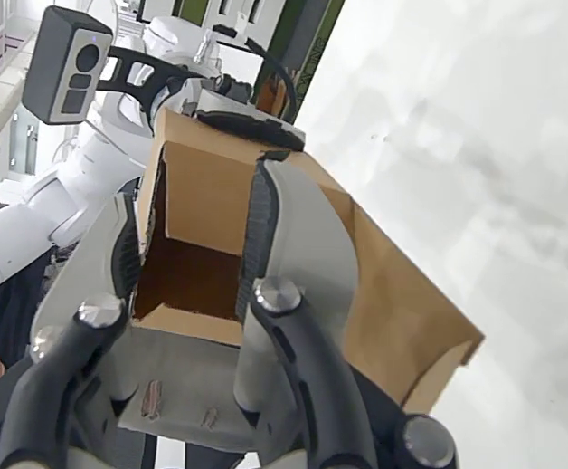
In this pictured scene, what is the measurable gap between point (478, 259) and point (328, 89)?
32.6cm

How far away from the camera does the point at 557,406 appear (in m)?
0.268

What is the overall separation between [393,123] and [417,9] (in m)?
0.111

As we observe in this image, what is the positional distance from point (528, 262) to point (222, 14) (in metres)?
1.682

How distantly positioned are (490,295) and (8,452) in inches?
12.25

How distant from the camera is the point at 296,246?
0.094m

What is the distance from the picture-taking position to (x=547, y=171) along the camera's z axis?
28.5 centimetres

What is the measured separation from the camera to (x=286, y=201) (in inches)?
3.94

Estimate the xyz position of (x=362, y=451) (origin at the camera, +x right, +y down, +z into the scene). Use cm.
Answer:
(1.1, 3.2, 7.0)

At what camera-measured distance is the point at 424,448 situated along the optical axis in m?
0.075

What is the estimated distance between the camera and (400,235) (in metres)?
0.408

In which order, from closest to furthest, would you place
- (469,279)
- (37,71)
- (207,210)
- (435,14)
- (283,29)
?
(207,210), (37,71), (469,279), (435,14), (283,29)

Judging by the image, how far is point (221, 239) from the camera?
0.545ft

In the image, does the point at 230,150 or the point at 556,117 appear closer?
the point at 230,150

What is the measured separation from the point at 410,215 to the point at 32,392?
1.198ft

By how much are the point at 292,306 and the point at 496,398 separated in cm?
27.5

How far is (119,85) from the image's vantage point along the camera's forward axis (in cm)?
29.9

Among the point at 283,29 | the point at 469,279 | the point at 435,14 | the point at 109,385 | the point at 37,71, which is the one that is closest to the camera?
the point at 109,385

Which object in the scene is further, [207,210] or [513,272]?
[513,272]

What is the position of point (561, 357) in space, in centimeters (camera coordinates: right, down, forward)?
(15.4, 6.8, 26.8)

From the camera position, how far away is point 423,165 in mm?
390

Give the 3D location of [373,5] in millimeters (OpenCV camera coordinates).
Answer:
(102, -260, 485)
